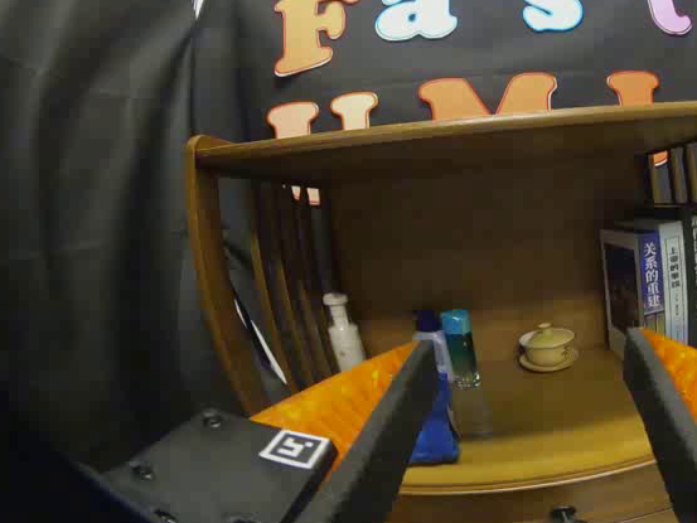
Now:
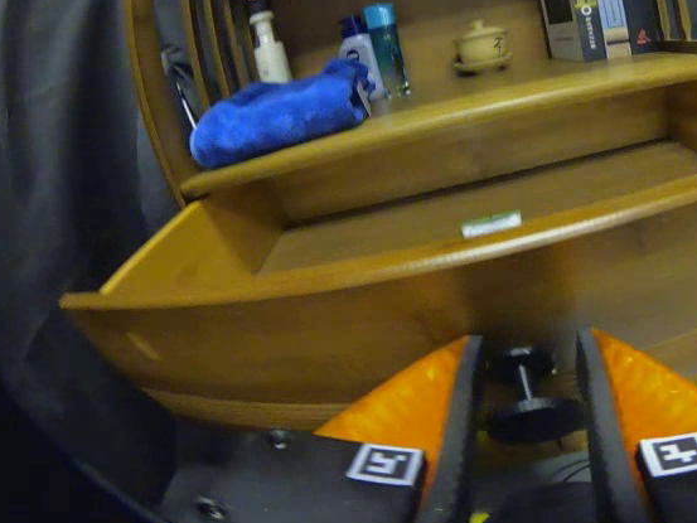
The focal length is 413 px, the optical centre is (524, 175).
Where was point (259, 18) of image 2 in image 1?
[333, 301]
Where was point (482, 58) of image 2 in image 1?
[549, 364]
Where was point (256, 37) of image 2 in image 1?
[331, 317]
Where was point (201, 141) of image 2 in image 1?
hidden
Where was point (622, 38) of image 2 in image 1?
hidden
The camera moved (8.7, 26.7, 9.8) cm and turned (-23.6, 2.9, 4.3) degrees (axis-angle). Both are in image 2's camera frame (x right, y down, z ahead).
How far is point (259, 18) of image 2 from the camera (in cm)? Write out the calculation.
In image 1: (333, 301)
Lens distortion: too large to triangulate
Depth ~ 47.0 cm
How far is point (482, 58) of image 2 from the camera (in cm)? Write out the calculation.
In image 1: (549, 364)
Lens distortion: too large to triangulate
Depth ~ 58.7 cm
